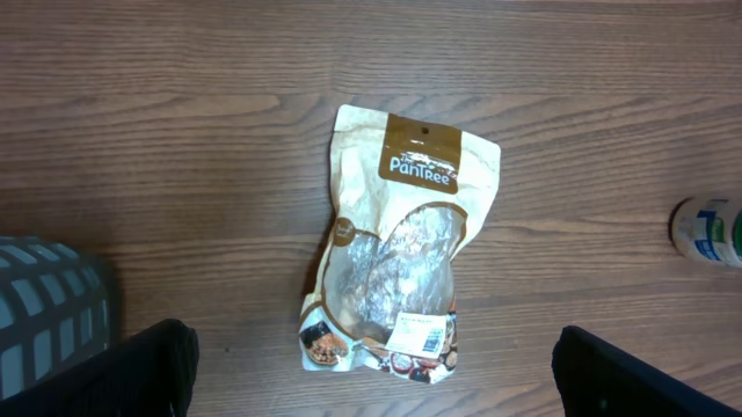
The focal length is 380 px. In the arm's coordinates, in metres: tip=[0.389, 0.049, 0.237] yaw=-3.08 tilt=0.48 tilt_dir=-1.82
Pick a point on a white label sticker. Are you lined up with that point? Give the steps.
White label sticker: at (419, 335)
Where the gripper would land: (331, 249)
Error right in the image: about 0.073 m
Error up in the image: about -0.070 m
Image right, in the arm's axes = (cos(yaw), sin(yaw)) = (cos(-3.08), sin(-3.08)) = (-0.998, -0.062)
Image up, in the arm's axes = (-sin(yaw), cos(yaw)) = (0.062, -0.998)
Move = error right * image right + error up * image up = 0.073 * (-0.998, -0.062) + (-0.070) * (0.062, -0.998) = (-0.077, 0.065) m
New position = tip + move = (0.389, 0.049) + (-0.077, 0.065) = (0.312, 0.114) m
Length of the move = sqrt((-0.077)^2 + 0.065^2) = 0.101 m
Lined up (within 0.02 m)? 0.101 >= 0.02, so no
